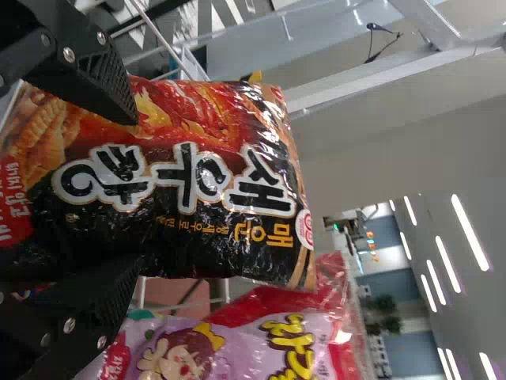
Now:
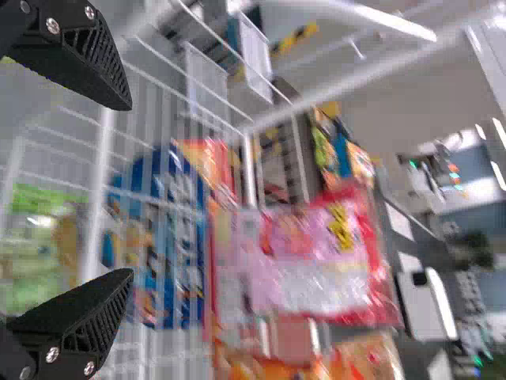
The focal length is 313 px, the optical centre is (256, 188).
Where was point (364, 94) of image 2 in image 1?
[302, 149]
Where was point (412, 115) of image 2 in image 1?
[346, 177]
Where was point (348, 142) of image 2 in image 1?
hidden
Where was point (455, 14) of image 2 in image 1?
[390, 87]
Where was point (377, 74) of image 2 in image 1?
[362, 85]
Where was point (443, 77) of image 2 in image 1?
[378, 144]
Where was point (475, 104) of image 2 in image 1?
[404, 175]
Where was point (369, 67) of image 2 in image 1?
[350, 73]
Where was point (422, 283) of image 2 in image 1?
hidden
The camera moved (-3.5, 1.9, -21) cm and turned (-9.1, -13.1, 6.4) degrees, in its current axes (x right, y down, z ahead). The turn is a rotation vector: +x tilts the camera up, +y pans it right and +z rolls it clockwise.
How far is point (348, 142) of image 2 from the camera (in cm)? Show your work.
Match in image 1: hidden, so can't triangulate
Depth by eye ≈ 145.8 cm
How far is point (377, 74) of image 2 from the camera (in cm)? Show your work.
Match in image 1: (362, 85)
Lens distortion: small
Without the rotation = (362, 85) rotated by (9.1, 13.1, -6.4) degrees = (444, -8)
Disparity in y = -8 - 74 = -82 px
Pixels from centre = -8 - 188 = -196 px
Depth = (focal length * move down - pixels from centre * move ahead) / disparity = (313 * 1.9 - (-196) * (-21)) / (-82) = (594.7 - 4116) / (-82) = -3521.3 / (-82) = 42.9 cm
